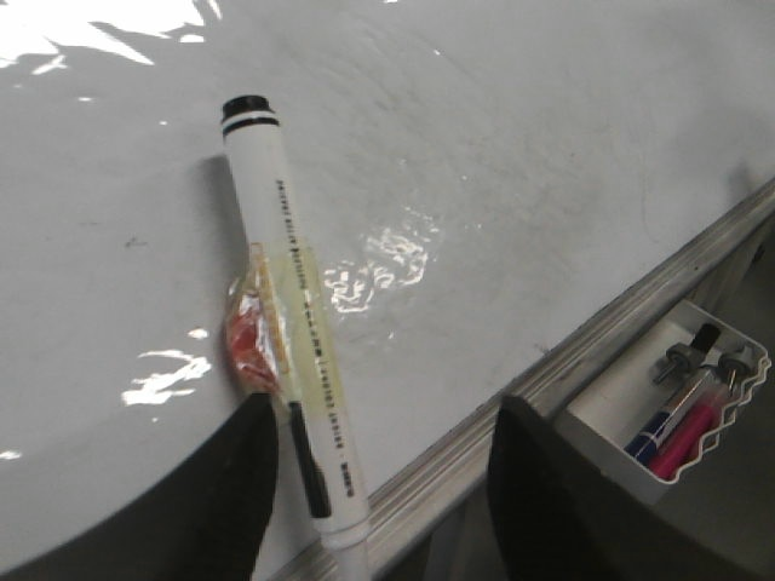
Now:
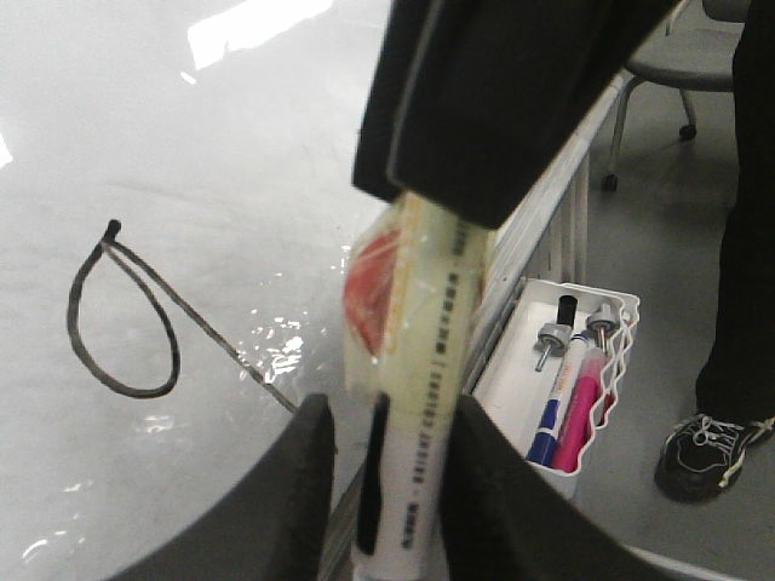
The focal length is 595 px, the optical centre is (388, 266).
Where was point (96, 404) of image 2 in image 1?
[357, 215]
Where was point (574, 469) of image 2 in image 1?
[669, 478]
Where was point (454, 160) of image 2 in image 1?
moved
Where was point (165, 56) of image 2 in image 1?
out of view
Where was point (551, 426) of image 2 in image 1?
[656, 434]
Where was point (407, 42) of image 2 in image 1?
moved
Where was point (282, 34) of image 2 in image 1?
out of view
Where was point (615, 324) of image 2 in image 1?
[750, 371]
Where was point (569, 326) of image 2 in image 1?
[702, 354]
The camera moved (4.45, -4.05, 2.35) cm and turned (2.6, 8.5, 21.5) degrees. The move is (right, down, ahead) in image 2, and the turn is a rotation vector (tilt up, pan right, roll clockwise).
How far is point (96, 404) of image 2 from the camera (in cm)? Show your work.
Same point in image 1: (357, 215)
Lens distortion: small
Without the rotation = (357, 215) rotated by (-2.6, -8.5, -21.5) degrees = (257, 273)
Shift in x = 257 − 96 = 161 px
Pixels from centre = 257 − 388 = -131 px
Depth = (focal length × move right − pixels from centre × move ahead) / shift = (595 × 4.45 − (-131) × 2.35) / 161 = (2647.75 − (-307.85)) / 161 = 2955.6 / 161 = 18.4 cm
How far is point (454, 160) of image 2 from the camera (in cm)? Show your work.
Same point in image 1: it moved, so can't triangulate
Estimated depth ≈ 9.5 cm
